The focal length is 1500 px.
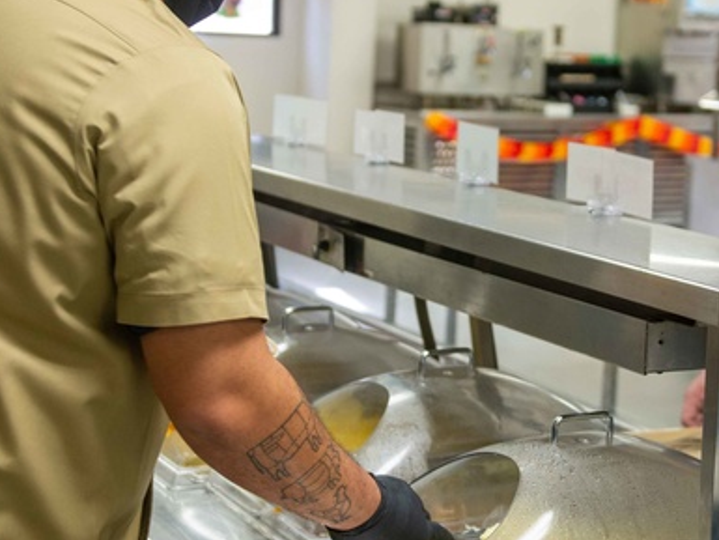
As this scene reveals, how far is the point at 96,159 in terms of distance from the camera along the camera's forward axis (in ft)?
4.15

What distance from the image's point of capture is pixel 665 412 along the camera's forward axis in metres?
5.62

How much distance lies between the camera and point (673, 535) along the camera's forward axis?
5.63 feet

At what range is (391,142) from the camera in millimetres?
2690

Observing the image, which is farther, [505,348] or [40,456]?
[505,348]

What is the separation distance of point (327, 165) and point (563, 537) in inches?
41.8

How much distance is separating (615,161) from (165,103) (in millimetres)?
945

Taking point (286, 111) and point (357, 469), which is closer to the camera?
point (357, 469)

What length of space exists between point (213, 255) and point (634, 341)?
1.84 ft

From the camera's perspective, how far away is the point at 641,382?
617cm

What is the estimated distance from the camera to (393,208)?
6.87ft

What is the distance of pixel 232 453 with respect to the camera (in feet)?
4.47

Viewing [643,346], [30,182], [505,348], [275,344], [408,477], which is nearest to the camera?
[30,182]

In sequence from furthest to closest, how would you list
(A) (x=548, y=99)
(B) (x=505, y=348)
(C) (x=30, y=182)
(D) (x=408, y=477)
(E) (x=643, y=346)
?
(A) (x=548, y=99) → (B) (x=505, y=348) → (D) (x=408, y=477) → (E) (x=643, y=346) → (C) (x=30, y=182)

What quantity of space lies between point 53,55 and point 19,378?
277mm

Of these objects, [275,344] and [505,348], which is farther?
[505,348]

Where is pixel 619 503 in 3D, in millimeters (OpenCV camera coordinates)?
(300, 270, 1730)

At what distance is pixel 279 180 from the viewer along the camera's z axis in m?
2.46

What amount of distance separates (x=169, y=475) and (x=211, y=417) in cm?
94

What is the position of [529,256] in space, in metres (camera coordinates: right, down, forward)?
(0.21, -0.02, 1.81)

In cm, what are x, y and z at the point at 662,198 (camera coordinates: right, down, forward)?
(174, -41, 853)

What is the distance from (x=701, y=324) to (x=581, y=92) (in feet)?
29.9

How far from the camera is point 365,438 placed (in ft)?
6.85
